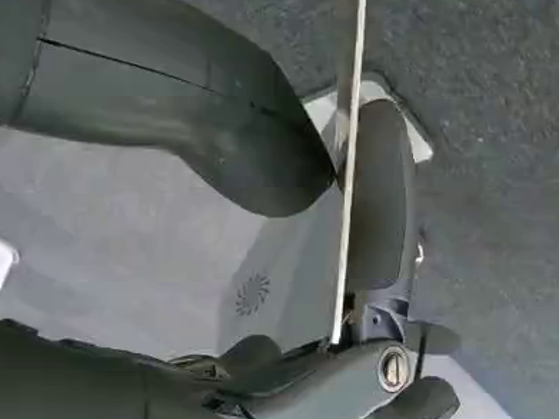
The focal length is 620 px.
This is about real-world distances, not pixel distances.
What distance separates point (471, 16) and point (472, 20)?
0.035ft

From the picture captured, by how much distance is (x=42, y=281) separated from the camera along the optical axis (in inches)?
112.40

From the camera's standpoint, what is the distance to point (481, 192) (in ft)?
5.09

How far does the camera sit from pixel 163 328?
293.5 cm

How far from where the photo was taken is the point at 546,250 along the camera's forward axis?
1.67m

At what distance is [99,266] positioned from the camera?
2.56 metres

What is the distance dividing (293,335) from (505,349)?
1392mm

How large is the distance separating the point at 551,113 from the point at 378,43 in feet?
1.31

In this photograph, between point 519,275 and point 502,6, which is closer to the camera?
point 502,6

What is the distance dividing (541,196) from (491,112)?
312 mm

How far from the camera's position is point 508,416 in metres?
2.74

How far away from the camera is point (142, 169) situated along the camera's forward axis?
1.90 metres

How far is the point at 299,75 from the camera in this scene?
55.25 inches

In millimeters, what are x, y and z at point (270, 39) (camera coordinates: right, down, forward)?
(-15, -363, 1347)

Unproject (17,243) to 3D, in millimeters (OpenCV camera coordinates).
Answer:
(-1047, 142, 2576)

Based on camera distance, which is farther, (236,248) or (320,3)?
(236,248)

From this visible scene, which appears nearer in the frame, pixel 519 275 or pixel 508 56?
pixel 508 56
